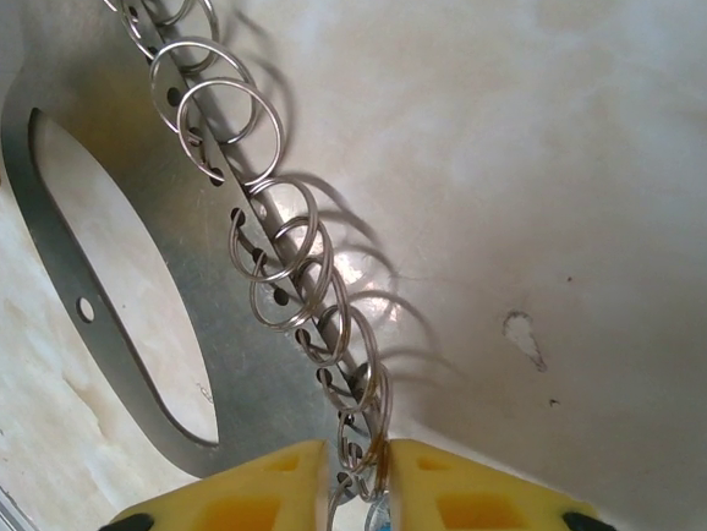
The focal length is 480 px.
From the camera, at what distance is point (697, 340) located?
0.08 m

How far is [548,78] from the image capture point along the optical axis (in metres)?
0.08

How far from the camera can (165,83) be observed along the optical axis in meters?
0.11

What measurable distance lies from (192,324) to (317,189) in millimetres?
53

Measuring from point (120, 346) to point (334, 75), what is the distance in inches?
3.93

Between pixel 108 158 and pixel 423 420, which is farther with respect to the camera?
pixel 108 158

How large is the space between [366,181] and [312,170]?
0.01 m

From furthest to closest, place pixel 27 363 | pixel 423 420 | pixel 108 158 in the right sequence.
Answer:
pixel 27 363, pixel 108 158, pixel 423 420

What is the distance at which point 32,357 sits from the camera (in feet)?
0.54

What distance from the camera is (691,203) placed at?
7.3cm

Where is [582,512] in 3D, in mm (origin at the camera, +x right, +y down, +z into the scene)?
(31, 33, 63)

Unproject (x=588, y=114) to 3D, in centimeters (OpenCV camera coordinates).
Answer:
(3.8, -2.4, 7.7)

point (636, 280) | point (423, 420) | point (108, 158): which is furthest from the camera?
point (108, 158)

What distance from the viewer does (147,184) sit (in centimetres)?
12.0

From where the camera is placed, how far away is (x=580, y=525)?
0.194 feet

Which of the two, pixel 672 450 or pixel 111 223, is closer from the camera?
pixel 672 450

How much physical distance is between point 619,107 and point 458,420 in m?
0.07

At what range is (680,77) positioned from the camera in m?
0.07

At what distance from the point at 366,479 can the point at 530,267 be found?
0.06m

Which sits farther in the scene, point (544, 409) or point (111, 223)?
point (111, 223)

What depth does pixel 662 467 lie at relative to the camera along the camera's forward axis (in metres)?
0.08

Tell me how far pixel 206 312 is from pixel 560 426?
85mm

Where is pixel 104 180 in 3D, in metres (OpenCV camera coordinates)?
(-0.066, -0.023, 0.129)
